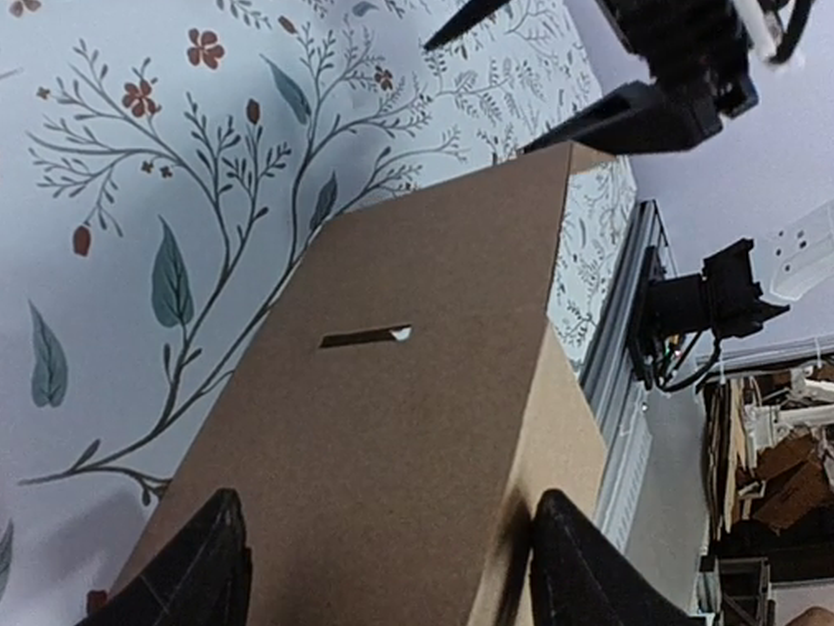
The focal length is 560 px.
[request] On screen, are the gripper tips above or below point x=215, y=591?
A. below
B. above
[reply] B
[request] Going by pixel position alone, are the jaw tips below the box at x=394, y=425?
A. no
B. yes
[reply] B
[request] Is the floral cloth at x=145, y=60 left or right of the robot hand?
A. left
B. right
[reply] A
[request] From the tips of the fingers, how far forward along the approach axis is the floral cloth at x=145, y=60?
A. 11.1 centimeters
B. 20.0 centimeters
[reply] A
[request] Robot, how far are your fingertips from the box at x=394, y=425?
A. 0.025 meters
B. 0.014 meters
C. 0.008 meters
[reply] A
